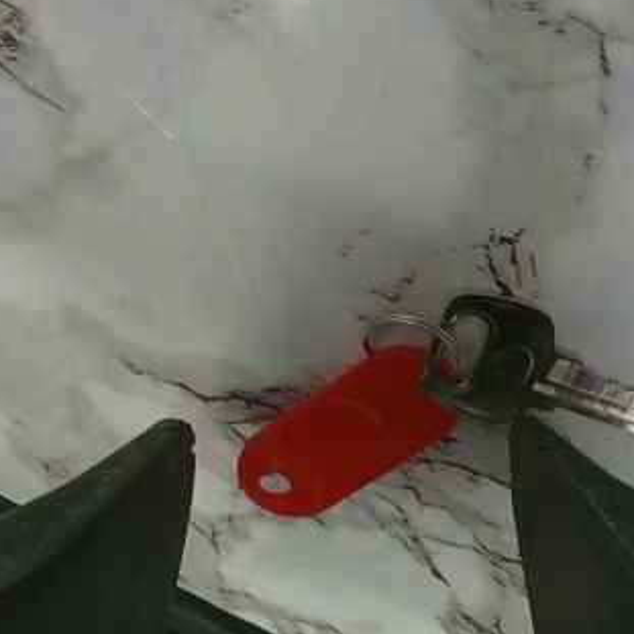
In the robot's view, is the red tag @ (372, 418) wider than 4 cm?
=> nope
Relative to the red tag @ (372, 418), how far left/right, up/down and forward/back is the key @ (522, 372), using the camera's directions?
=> 2.6 cm to the right; 0.9 cm up; 0.7 cm back
